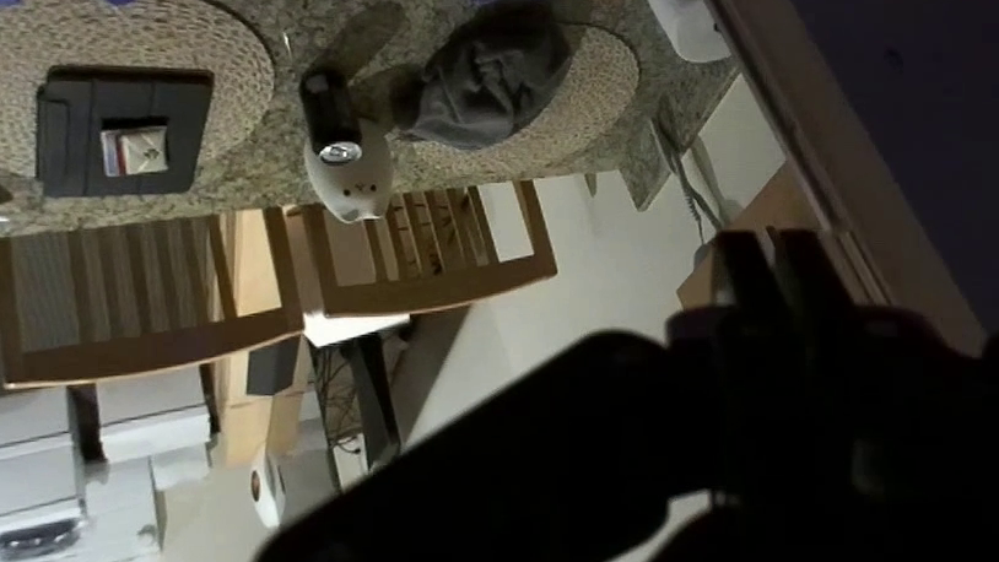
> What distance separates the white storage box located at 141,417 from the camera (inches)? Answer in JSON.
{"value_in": 131.5}
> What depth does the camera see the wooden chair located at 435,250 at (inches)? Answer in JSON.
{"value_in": 68.7}
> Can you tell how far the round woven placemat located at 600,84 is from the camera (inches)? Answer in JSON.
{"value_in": 55.5}
